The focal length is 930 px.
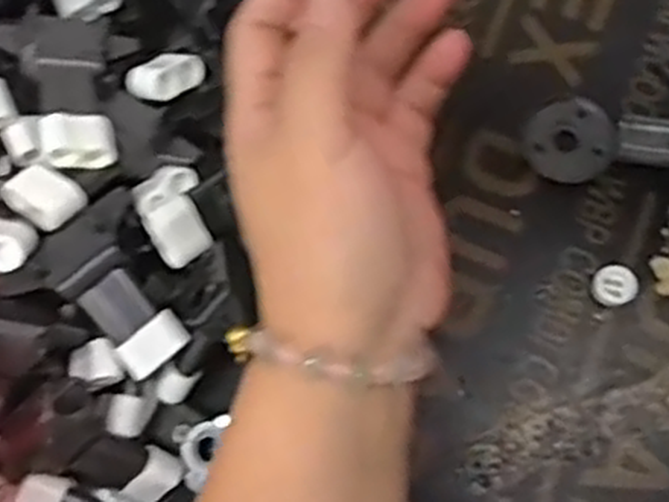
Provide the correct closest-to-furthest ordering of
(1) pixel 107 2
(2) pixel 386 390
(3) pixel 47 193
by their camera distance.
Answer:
(2) pixel 386 390 < (3) pixel 47 193 < (1) pixel 107 2

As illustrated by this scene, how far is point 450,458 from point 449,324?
0.190 feet

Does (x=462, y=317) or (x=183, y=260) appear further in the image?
(x=462, y=317)

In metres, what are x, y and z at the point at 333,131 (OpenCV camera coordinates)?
(0.000, -0.038, 0.294)

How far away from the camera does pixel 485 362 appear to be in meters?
0.408

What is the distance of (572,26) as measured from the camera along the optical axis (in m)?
0.448

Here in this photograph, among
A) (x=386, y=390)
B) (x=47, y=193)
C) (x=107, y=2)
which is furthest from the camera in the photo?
(x=107, y=2)

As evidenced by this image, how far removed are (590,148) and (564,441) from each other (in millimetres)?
135

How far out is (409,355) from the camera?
1.027 feet

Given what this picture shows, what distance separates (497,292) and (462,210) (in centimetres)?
4.2

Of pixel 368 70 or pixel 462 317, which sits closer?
pixel 368 70

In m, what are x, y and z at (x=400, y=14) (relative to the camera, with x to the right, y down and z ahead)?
(0.025, -0.088, 0.346)

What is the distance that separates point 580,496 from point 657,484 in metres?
0.034

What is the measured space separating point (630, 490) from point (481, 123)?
177 millimetres

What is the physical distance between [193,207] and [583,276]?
6.93 inches

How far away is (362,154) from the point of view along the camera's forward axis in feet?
0.983

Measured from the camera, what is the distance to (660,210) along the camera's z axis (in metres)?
0.425

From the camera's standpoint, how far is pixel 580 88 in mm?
440

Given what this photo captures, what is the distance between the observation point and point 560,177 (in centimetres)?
42.7

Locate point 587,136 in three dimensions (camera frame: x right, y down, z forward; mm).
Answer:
(118, -53, 430)

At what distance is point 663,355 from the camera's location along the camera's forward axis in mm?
408

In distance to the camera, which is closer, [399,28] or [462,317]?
[399,28]

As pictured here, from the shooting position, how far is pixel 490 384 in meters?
0.405
